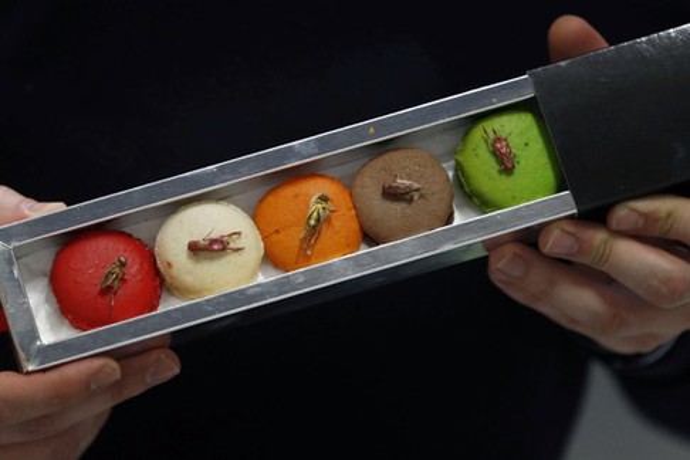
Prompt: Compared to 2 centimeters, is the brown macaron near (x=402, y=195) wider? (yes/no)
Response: yes

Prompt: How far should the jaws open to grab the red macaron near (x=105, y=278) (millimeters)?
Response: 44 millimeters

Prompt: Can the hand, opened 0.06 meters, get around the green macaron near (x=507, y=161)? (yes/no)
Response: yes

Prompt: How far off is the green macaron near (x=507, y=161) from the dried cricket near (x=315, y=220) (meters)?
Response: 0.081 meters

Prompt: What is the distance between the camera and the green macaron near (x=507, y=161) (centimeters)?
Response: 51.7 centimeters

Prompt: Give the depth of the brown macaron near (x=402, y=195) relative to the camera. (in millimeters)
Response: 518 millimeters

